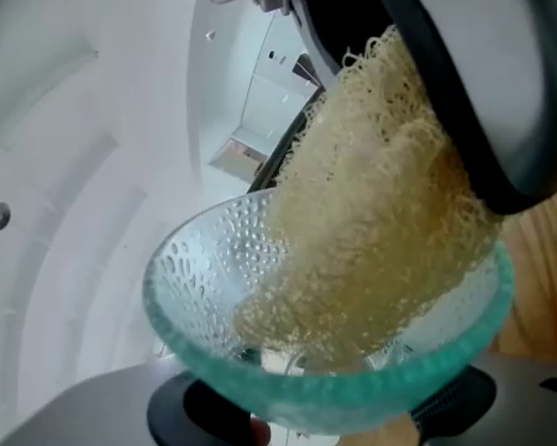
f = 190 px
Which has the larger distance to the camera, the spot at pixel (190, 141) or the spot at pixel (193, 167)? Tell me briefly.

I'd go with the spot at pixel (193, 167).

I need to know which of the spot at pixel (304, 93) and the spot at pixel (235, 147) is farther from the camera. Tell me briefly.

That would be the spot at pixel (235, 147).

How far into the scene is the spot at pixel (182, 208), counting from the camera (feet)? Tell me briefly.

12.3 ft from the camera.

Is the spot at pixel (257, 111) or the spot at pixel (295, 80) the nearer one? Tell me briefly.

I'd say the spot at pixel (295, 80).

